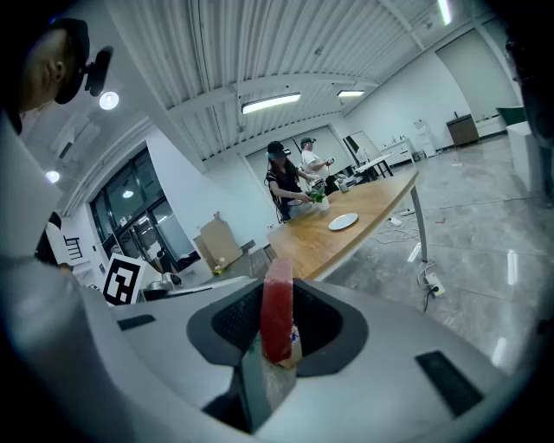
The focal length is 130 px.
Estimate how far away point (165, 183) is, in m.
2.803
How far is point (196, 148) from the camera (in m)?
2.429
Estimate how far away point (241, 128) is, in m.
2.115
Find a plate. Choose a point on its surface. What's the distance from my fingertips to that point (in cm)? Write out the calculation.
Where the fingertips would meet: pixel (270, 277), depth ≈ 10.7 cm
Plate: pixel (344, 223), depth ≈ 60.4 cm
Ahead = object depth − fingertip depth = 60.4 − 10.7 = 49.7 cm
Right of the fingertips ≈ 33.2 cm
Down from the fingertips ≈ -1.6 cm
Total distance = √(ahead² + right² + down²) = √(49.7² + 33.2² + (-1.6)²) = 59.8 cm
